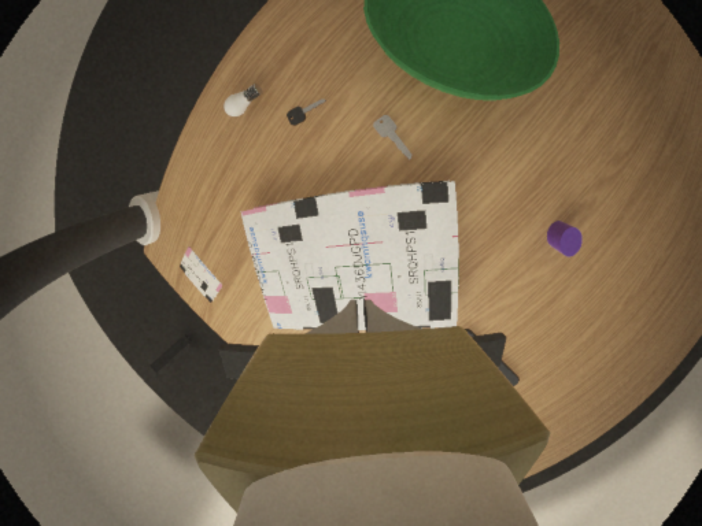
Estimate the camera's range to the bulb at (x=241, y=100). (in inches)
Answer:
It's 8.9 inches away.
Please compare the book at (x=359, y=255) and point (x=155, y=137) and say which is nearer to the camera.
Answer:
The book at (x=359, y=255), it seems.
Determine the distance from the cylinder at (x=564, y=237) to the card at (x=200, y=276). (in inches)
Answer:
About 19.4 inches apart.
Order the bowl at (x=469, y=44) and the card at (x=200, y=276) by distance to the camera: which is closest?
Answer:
The bowl.
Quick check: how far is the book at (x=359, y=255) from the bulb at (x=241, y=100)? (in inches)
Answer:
8.7 inches or so.
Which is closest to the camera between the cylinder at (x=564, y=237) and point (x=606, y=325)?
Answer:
The nearer one is the cylinder at (x=564, y=237).
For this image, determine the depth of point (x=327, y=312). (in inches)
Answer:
11.5 inches from the camera.
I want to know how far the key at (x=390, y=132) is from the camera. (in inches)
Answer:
It's roughly 9.0 inches from the lens.
